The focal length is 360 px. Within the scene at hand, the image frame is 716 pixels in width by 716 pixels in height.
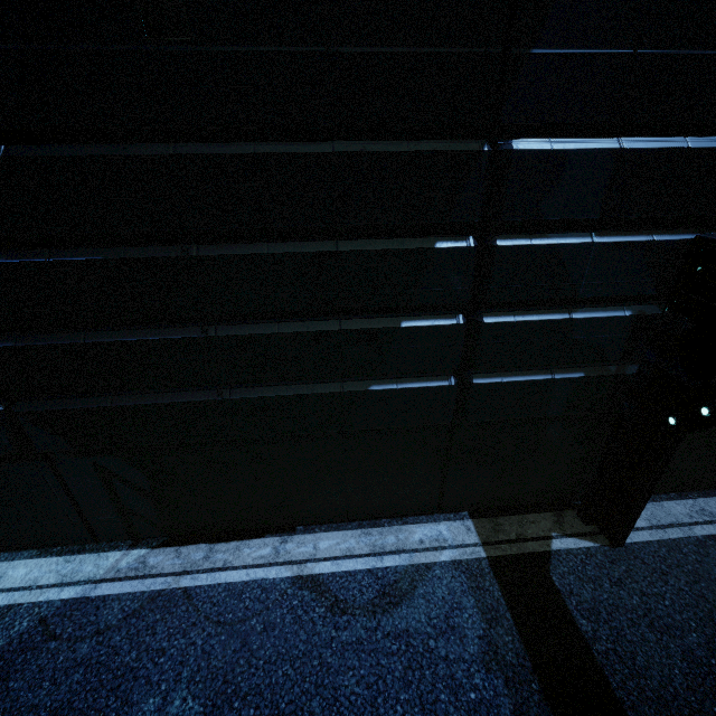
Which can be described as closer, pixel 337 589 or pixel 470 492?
pixel 337 589

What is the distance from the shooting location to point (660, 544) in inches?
239

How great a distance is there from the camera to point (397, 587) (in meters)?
5.52

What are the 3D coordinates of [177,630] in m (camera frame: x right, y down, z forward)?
(-2.55, 3.85, 5.05)

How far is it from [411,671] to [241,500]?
341cm

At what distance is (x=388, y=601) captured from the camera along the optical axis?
5.35 metres

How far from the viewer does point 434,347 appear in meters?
4.66

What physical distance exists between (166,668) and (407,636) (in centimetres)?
322

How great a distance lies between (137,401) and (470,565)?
18.4 feet

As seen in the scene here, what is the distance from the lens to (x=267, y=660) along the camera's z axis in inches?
187

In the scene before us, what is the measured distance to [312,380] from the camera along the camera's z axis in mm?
4930

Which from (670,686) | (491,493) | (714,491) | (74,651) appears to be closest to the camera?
(670,686)

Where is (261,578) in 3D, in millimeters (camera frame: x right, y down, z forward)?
(-1530, 3493, 5660)

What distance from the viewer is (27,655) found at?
15.8 ft

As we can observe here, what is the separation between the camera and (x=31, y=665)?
4.73 metres

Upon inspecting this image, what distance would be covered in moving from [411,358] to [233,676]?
4685mm

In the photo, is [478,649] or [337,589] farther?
[337,589]

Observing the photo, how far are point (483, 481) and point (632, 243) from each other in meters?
4.23

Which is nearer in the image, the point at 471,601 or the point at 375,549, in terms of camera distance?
the point at 471,601

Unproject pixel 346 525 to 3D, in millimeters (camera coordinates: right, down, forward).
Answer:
(-212, 3022, 6469)

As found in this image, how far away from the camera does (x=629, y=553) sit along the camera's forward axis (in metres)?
5.95

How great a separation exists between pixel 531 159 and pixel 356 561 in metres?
6.10

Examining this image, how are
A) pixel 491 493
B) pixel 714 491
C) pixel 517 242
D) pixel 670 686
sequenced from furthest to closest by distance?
pixel 714 491, pixel 491 493, pixel 670 686, pixel 517 242
